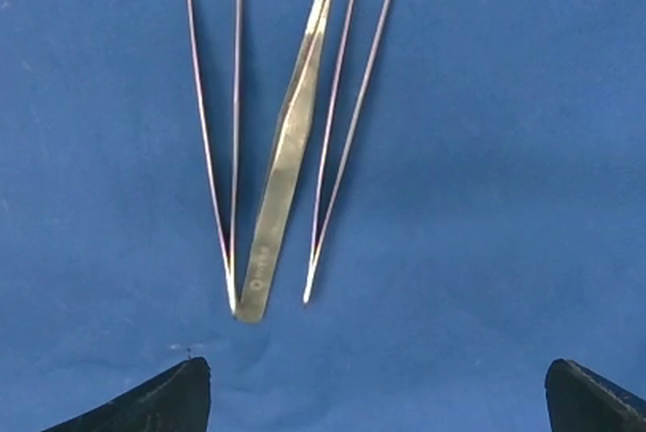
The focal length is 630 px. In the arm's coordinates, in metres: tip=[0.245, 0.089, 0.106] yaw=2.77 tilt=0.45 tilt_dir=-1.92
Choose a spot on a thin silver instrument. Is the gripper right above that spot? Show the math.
Thin silver instrument: at (298, 106)
Spot straight below the gripper: (382, 250)
Gap right in the picture ≈ -0.027 m
Gap up in the picture ≈ 0.051 m
Picture right, in the arm's axes = (cos(yaw), sin(yaw)) = (cos(2.77), sin(2.77)) = (-0.932, 0.363)
Picture up, in the arm's axes = (-sin(yaw), cos(yaw)) = (-0.363, -0.932)
Move = gap right * picture right + gap up * picture up = -0.027 * (-0.932, 0.363) + 0.051 * (-0.363, -0.932) = (0.007, -0.057) m
Goal = tip + move = (0.245, 0.089) + (0.007, -0.057) = (0.252, 0.032) m
Distance to move = sqrt(0.007^2 + (-0.057)^2) = 0.057 m
Lined up (within 0.02 m)? 0.057 >= 0.02, so no
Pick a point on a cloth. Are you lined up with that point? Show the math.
Cloth: at (532, 217)
Spot straight below the gripper: (382, 250)
Gap right in the picture ≈ 0.054 m
Gap up in the picture ≈ 0.013 m
Picture right, in the arm's axes = (cos(yaw), sin(yaw)) = (cos(2.77), sin(2.77)) = (-0.932, 0.363)
Picture up, in the arm's axes = (-sin(yaw), cos(yaw)) = (-0.363, -0.932)
Move = gap right * picture right + gap up * picture up = 0.054 * (-0.932, 0.363) + 0.013 * (-0.363, -0.932) = (-0.055, 0.007) m
Goal = tip + move = (0.245, 0.089) + (-0.055, 0.007) = (0.190, 0.096) m
Distance to move = sqrt((-0.055)^2 + 0.007^2) = 0.055 m
Lined up (within 0.02 m)? 0.055 >= 0.02, so no
